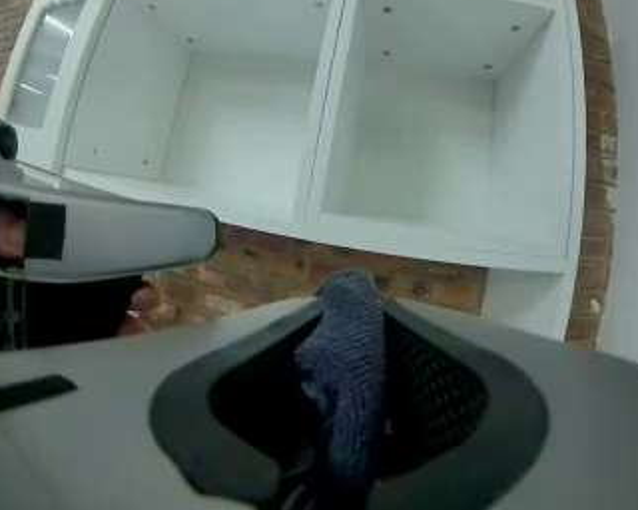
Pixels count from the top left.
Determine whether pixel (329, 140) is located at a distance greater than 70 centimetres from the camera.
no

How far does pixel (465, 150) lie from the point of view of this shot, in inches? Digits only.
19.0

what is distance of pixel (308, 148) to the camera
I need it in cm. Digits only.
30.7

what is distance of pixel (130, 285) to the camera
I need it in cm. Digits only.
14.3

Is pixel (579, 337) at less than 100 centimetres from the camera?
yes

